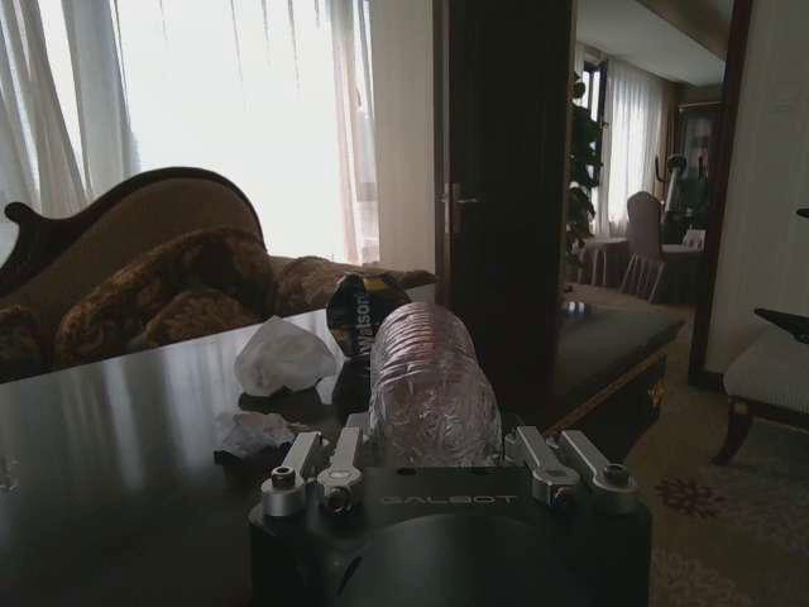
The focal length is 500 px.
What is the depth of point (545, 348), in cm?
61.0
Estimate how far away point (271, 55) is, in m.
2.612
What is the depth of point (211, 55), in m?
2.394
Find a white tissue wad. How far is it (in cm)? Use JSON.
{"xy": [282, 357], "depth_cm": 48.4}
